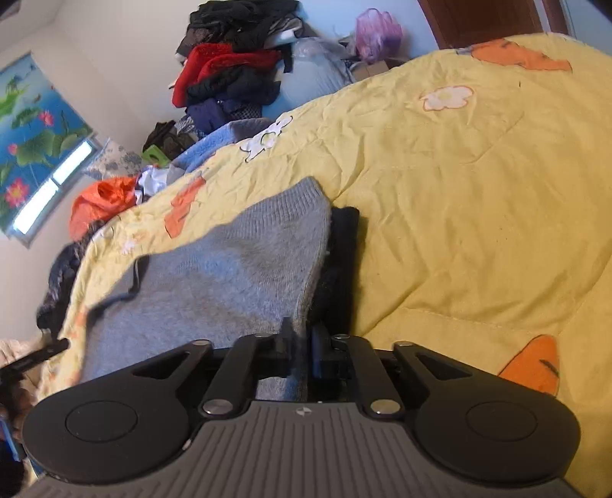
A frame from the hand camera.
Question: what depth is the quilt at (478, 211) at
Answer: ~16 centimetres.

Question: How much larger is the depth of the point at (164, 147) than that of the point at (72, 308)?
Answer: ~163 centimetres.

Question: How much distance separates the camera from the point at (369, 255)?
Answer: ~19 centimetres.

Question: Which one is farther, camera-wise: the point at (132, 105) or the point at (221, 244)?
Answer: The point at (132, 105).

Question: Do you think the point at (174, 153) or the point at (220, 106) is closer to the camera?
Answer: The point at (220, 106).

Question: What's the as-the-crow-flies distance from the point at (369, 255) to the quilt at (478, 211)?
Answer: ~8 centimetres.

